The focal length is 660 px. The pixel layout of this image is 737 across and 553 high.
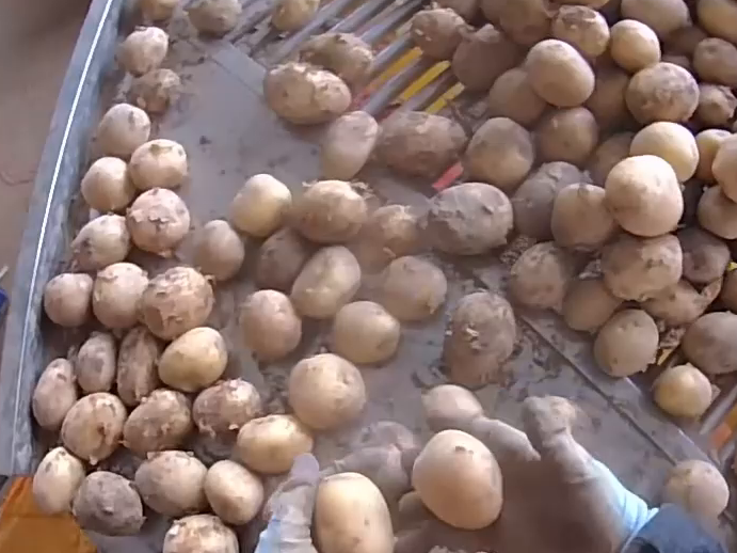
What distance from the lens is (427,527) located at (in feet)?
1.265

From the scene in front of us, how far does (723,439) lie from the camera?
508 mm

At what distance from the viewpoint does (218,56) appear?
65.6 cm

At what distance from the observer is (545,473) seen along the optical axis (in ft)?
1.173

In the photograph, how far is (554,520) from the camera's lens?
1.179ft

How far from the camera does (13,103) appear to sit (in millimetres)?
1560

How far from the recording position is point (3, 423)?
51.8cm

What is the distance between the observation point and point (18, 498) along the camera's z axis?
58.9 cm

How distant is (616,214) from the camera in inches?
18.75
